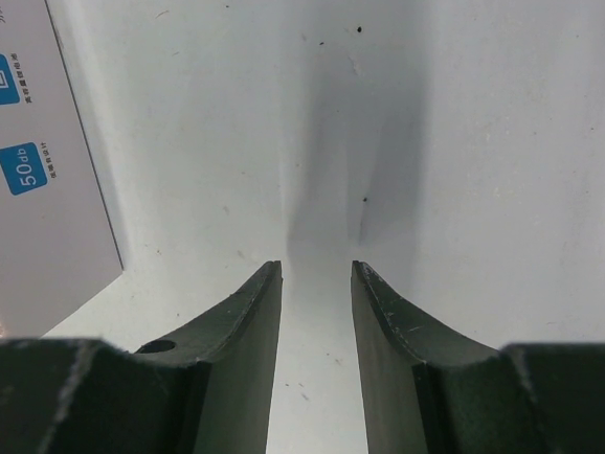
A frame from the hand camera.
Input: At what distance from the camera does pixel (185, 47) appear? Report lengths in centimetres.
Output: ~14.8 cm
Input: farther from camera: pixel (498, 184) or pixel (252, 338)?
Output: pixel (498, 184)
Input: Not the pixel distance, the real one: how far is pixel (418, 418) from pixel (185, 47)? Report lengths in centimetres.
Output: ~14.0 cm
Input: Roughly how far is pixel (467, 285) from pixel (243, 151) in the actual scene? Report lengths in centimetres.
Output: ~9.9 cm
